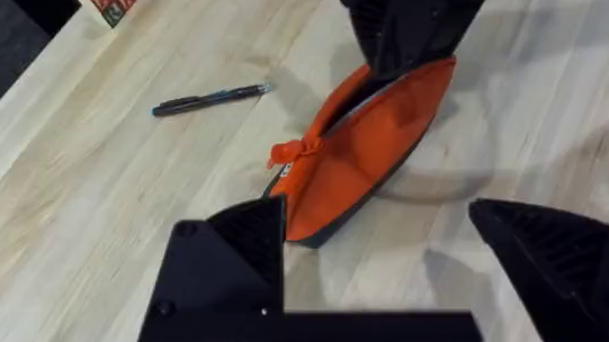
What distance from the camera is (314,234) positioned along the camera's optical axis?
38.5cm

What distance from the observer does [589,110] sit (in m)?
0.425

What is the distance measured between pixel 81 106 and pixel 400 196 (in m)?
0.393

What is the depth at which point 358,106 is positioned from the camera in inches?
13.61

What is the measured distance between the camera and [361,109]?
0.345m

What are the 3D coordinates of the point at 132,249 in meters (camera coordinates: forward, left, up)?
(0.418, 0.179, -0.081)

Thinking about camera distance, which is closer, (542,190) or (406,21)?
(406,21)

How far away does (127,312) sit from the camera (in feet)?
1.294

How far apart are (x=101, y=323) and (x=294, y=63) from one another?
0.345m

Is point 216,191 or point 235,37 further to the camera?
point 235,37

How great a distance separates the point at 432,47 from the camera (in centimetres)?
25.7

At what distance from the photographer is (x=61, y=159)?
18.42 inches

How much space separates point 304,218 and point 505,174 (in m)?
0.208

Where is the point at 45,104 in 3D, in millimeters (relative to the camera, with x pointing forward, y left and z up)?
(501, 325, 84)

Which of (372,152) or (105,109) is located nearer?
(372,152)

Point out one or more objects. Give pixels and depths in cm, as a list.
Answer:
- bag [364,146]: 35.9 cm

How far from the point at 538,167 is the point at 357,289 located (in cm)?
21.3

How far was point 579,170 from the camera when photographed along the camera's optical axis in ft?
1.322
